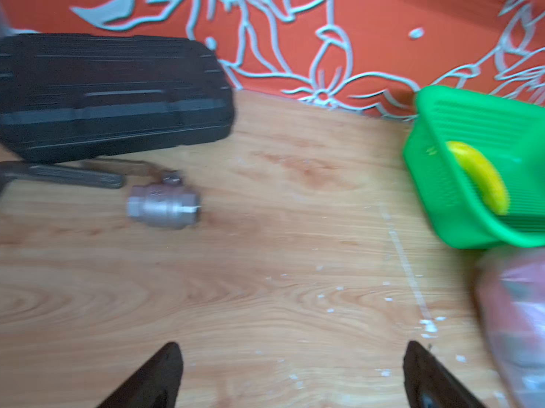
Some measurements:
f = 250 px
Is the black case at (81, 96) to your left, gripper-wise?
Yes
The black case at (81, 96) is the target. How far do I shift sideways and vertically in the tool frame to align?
Left: 215 millimeters; up: 75 millimeters
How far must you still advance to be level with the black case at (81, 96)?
221 millimeters
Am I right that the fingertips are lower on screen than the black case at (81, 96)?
Yes
